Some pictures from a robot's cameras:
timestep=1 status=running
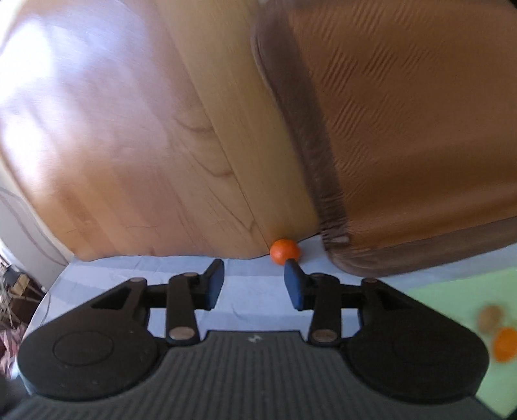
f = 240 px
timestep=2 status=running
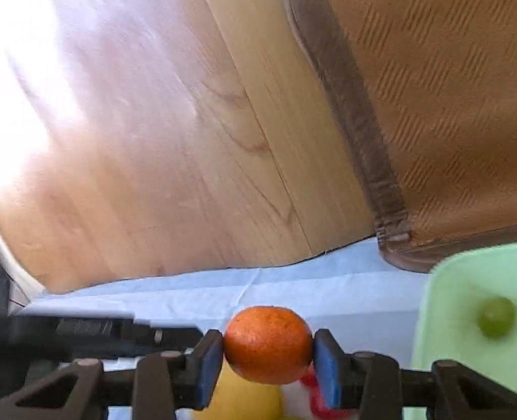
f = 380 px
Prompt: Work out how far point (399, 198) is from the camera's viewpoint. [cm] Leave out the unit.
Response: 38.5

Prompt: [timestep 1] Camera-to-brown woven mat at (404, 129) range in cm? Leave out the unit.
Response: 20.1

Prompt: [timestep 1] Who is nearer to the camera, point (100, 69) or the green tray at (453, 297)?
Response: green tray at (453, 297)

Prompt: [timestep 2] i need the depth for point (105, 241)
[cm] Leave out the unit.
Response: 57.2

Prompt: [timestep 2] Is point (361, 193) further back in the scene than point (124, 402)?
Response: Yes.

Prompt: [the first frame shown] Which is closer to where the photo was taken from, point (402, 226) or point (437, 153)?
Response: point (437, 153)

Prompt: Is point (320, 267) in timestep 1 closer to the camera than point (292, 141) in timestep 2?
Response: Yes.

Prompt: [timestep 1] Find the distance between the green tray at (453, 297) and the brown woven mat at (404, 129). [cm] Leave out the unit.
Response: 16.8

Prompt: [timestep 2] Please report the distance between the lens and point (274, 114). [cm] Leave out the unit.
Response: 37.0

